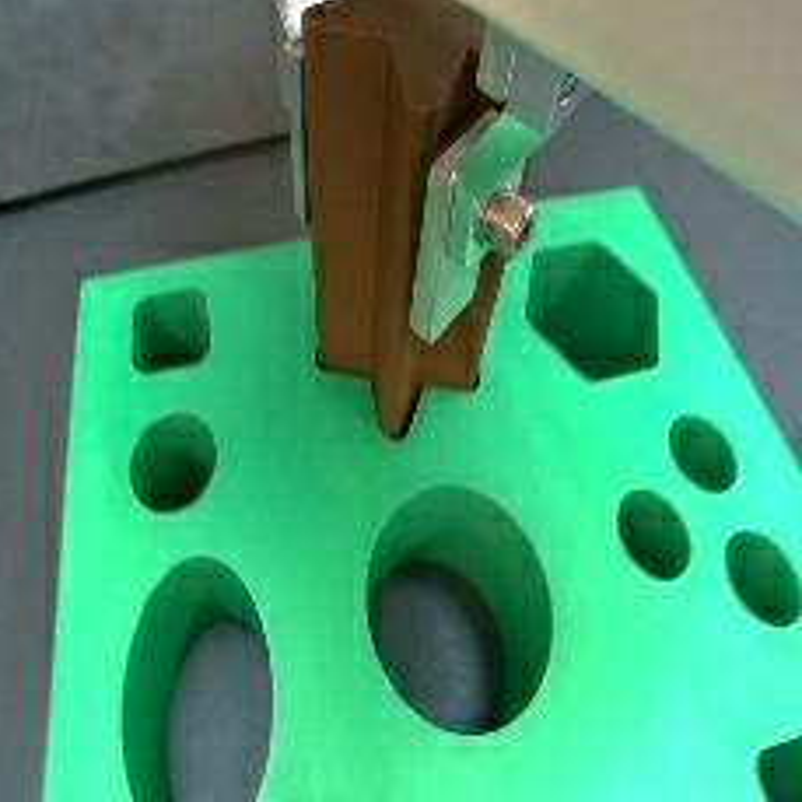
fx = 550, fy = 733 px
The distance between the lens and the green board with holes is seventeen centimetres.
